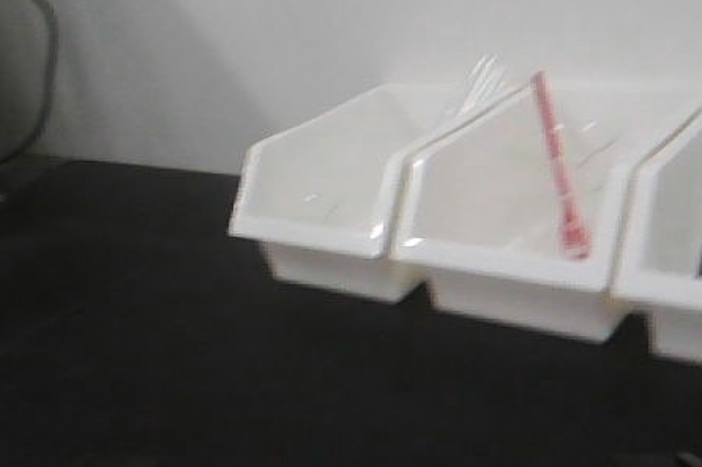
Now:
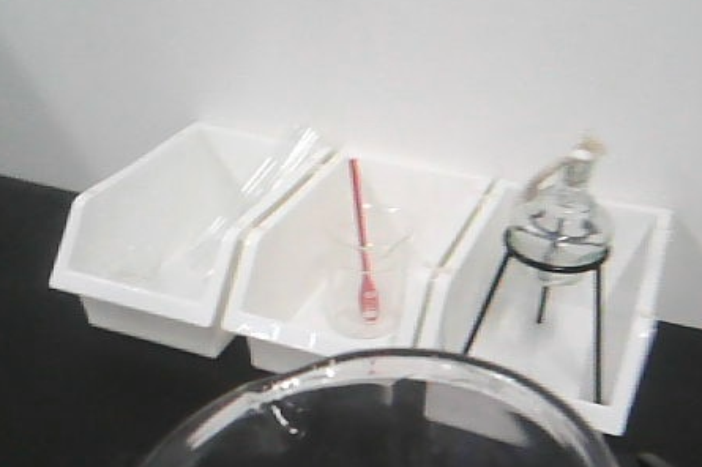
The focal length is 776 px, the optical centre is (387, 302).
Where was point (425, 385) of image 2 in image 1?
moved
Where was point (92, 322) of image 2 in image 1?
[275, 277]
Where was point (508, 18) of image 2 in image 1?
out of view
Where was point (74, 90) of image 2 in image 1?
[273, 71]
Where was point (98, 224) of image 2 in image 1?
[277, 173]
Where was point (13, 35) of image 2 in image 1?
[218, 26]
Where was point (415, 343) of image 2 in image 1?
[618, 250]
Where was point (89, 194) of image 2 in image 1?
[265, 143]
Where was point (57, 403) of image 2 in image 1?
[231, 348]
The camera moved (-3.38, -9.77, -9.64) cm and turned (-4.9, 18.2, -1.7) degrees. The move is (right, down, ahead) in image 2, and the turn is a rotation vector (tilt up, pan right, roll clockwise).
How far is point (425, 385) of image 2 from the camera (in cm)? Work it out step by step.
In image 1: it moved, so can't triangulate
Estimated depth ~ 12.1 cm
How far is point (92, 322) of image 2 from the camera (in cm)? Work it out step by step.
In image 1: (275, 277)
Lens distortion: small
With the camera's turn undone = (275, 277) rotated by (4.9, -18.2, 1.7) degrees = (2, 196)
Parallax in y = 196 - 322 = -126 px
Pixels from centre = 196 - 302 = -106 px
Depth = (focal length * move down - pixels from centre * move ahead) / parallax = (776 * (-9.77) - (-106) * (-9.64)) / (-126) = (-7581.52 - 1021.84) / (-126) = -8603.36 / (-126) = 68.3 cm
